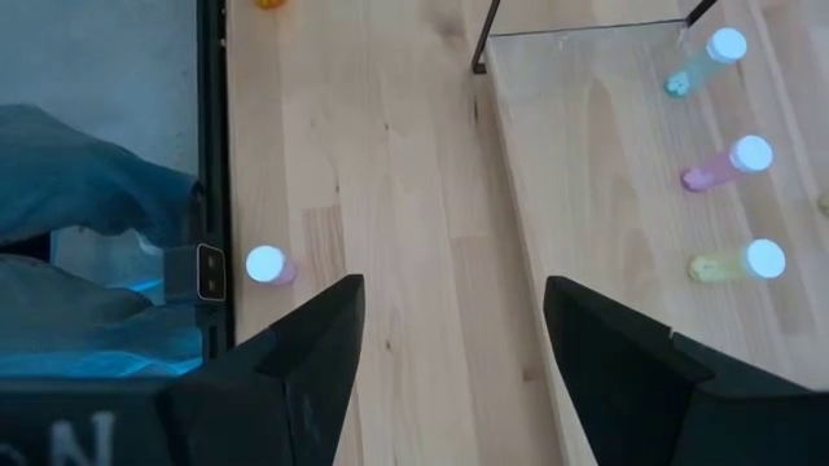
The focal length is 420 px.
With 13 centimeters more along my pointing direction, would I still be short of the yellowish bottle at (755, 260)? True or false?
True.

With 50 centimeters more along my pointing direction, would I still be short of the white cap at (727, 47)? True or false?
False.

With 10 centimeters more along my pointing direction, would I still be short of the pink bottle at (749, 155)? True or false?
True.

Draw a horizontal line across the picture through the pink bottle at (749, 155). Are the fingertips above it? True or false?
False.

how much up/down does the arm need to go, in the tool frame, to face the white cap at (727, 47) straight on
7.7 centimeters up.

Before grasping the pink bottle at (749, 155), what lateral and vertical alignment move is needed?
23.2 centimeters right, then 0.3 centimeters up.

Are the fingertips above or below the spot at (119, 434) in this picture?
Above.

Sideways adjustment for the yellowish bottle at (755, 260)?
22.3 centimeters right.

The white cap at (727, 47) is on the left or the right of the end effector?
Right.

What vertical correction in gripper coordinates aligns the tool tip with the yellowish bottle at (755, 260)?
6.1 centimeters down.

